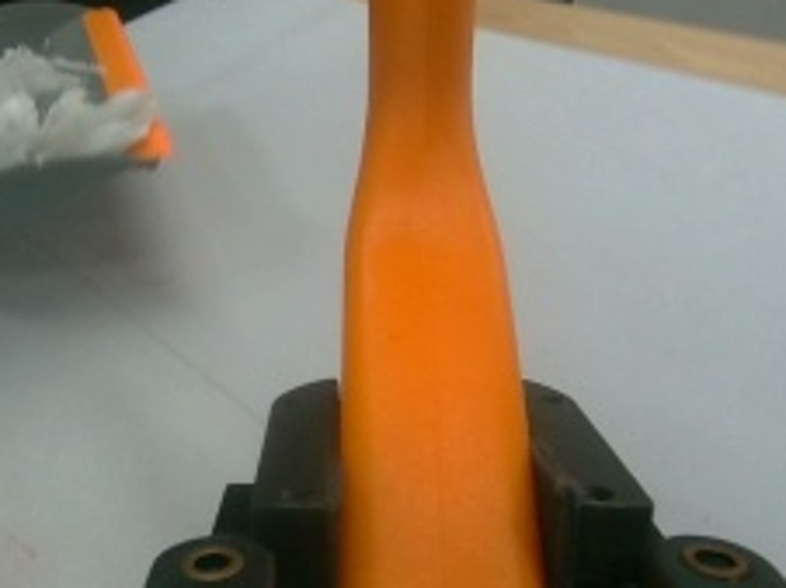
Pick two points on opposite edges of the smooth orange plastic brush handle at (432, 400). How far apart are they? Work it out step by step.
True span ≈ 2.2 cm
Endpoints: (342, 400), (523, 400)
Span in the image = 523 - 342 = 181 px
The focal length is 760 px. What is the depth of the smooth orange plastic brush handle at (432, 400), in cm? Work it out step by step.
Distance from the camera = focal length · true span / span in the image = 760 · 2.2 / 181 = 9.2 cm
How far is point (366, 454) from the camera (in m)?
0.088
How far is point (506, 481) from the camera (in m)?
0.085
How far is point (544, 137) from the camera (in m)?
0.377
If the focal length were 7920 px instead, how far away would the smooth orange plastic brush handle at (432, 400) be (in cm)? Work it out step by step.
Distance from the camera = focal length · true span / span in the image = 7920 · 2.2 / 181 = 96.3 cm
